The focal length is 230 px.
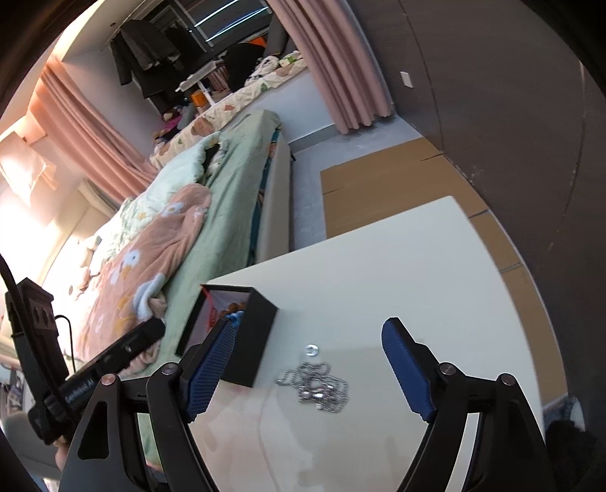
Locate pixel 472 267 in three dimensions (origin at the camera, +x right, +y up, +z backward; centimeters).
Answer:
(18.2, -0.6, -21.0)

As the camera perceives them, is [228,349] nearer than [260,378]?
Yes

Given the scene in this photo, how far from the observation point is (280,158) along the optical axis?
1.185 m

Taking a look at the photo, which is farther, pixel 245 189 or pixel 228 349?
pixel 245 189

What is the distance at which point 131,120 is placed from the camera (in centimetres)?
138.3

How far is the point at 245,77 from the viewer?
1.322m

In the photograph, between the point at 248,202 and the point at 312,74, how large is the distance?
1.032 m

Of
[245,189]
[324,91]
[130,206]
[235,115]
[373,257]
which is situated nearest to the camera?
[373,257]

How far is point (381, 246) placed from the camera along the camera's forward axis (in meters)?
0.288

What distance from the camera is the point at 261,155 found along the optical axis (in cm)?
92.4

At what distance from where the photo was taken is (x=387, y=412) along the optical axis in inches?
6.94

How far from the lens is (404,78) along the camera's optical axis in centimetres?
85.7

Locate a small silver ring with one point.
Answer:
(313, 350)

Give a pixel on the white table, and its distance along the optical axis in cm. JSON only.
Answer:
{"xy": [398, 265], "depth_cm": 26.1}

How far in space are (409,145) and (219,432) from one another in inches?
55.13

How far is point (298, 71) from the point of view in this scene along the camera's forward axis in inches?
44.73

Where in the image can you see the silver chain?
(320, 386)

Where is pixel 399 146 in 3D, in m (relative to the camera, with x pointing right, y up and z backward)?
(0.519, 0.642, -1.120)

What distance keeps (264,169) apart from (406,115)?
38.87 inches

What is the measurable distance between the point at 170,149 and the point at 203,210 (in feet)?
4.502
